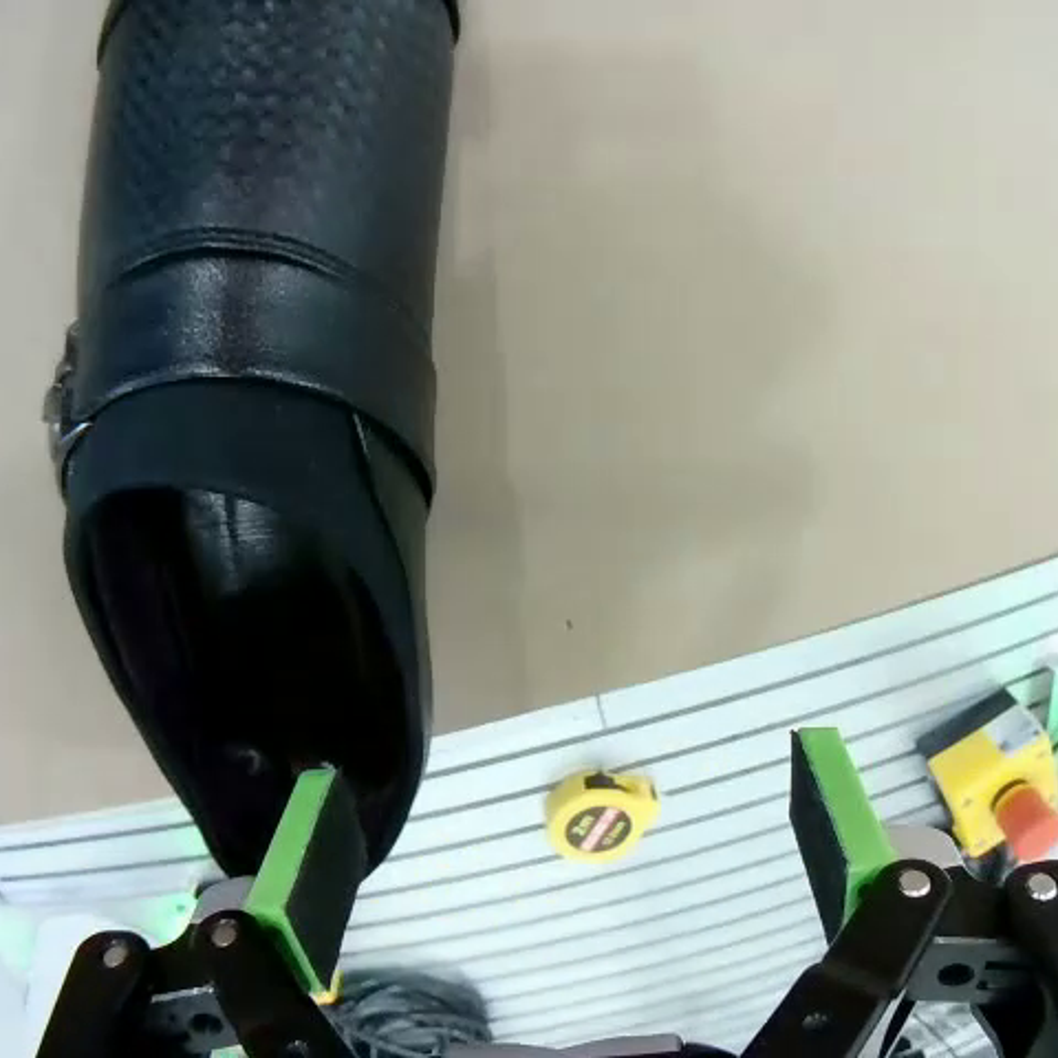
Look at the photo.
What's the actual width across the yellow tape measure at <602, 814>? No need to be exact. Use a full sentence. From the image, the width of the yellow tape measure at <602, 814> is estimated at 6 centimeters.
